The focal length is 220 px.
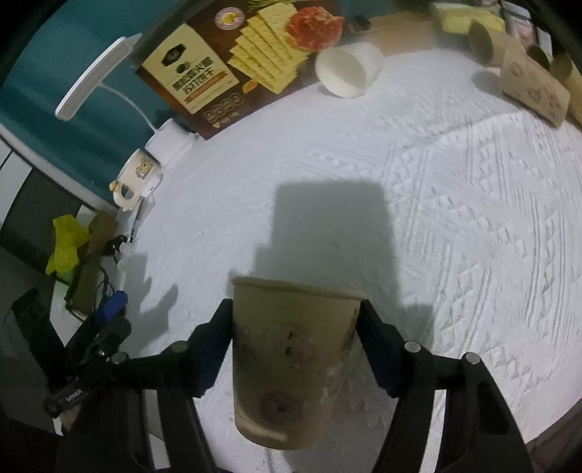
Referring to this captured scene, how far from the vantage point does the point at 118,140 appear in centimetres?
42.9

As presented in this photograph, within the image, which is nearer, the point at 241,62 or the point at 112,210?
the point at 241,62

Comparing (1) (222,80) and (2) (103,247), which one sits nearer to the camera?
(1) (222,80)

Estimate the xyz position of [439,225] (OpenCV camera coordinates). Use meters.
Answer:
(0.098, -0.012, 0.128)

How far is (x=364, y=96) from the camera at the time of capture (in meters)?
0.222

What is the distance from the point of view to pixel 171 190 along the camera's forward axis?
1.175ft

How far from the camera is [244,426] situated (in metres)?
0.079

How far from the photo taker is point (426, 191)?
14.1cm

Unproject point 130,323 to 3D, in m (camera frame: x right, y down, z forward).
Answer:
(-0.253, 0.123, 0.259)

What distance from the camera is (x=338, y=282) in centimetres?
14.8

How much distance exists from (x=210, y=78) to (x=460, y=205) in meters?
0.380

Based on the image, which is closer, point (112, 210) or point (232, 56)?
point (232, 56)

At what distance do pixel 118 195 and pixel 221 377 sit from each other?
18.38 inches

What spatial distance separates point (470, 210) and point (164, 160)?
0.544 metres

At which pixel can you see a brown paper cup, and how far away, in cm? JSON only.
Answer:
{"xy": [291, 360], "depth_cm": 7.9}

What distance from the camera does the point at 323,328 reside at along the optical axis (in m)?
0.082

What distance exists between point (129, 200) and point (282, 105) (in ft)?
1.326

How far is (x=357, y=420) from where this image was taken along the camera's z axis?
0.101 metres
